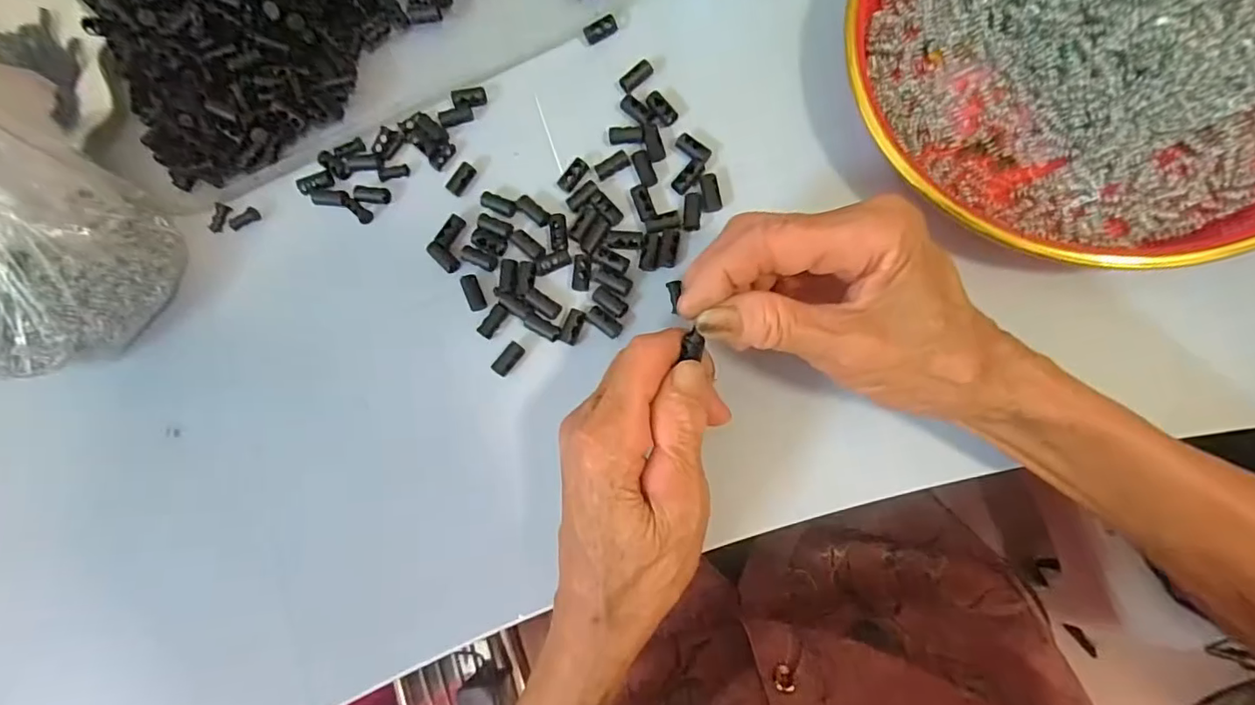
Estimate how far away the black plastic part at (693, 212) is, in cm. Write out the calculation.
Opposite edges: (693, 192), (691, 231)
True span: about 2.0 cm
Span in the image = sqrt((693 - 691)^2 + (231 - 192)^2) = 39 px
Focal length: about 550 px
Depth = focal length * true span / span in the image = 550 * 2.0 / 39 = 28.2 cm
